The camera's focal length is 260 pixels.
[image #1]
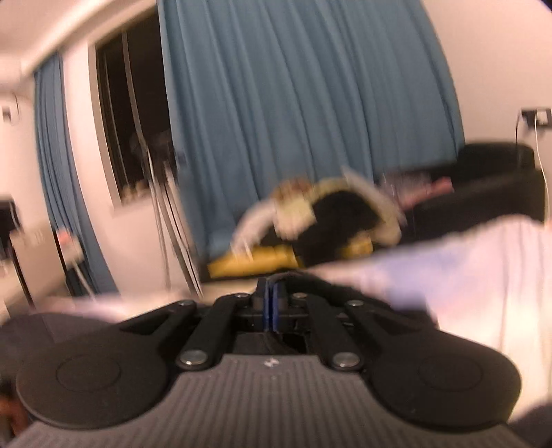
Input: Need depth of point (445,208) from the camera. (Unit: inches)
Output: ~27 inches
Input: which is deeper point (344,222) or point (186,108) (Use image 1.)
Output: Point (186,108)
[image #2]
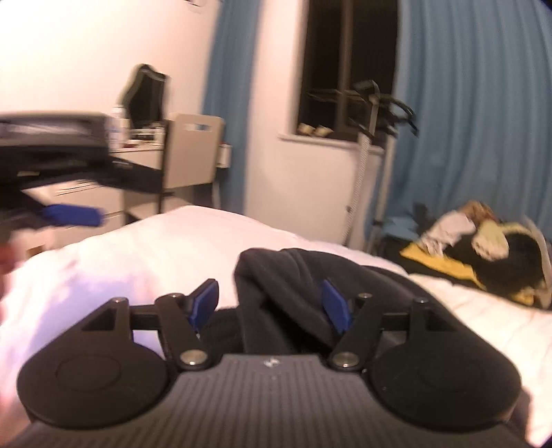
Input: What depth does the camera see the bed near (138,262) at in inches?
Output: ~15 inches
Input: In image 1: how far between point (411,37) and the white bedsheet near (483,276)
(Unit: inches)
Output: ~61 inches
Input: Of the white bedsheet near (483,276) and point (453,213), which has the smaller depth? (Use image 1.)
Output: The white bedsheet near (483,276)
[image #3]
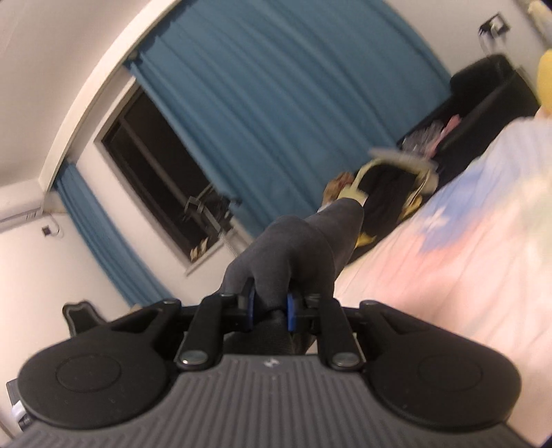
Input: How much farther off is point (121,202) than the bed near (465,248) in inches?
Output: ~61 inches
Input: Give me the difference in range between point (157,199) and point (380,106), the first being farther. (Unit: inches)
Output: ~24 inches
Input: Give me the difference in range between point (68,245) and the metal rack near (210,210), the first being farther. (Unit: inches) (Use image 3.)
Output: ~14 inches
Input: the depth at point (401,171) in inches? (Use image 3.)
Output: ~42 inches
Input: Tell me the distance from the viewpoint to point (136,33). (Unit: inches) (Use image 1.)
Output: ~54 inches
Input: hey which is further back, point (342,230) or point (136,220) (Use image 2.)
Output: Point (342,230)
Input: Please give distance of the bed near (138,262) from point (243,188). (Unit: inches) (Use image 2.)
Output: ~61 inches
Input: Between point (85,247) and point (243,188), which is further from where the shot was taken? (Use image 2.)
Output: Point (243,188)
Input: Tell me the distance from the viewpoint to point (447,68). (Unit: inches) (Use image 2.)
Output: ~37 inches
